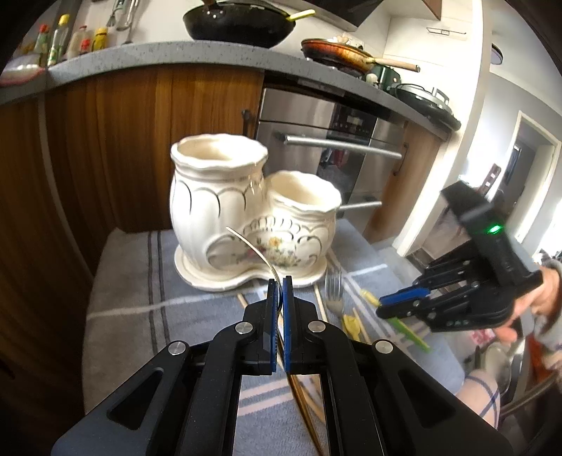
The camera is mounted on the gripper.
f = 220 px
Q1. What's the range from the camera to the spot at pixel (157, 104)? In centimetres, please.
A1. The spot at pixel (157, 104) sits about 30.0 centimetres away.

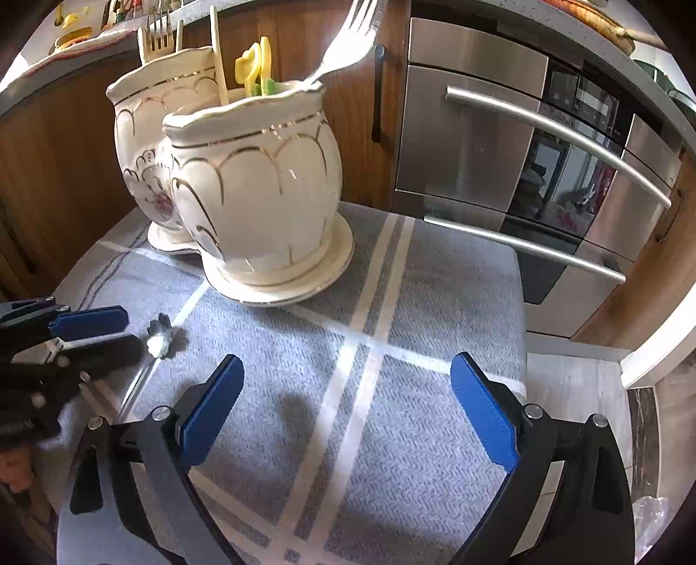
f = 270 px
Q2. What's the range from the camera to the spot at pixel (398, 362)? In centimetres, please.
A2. The spot at pixel (398, 362) sits about 13.9 centimetres away.

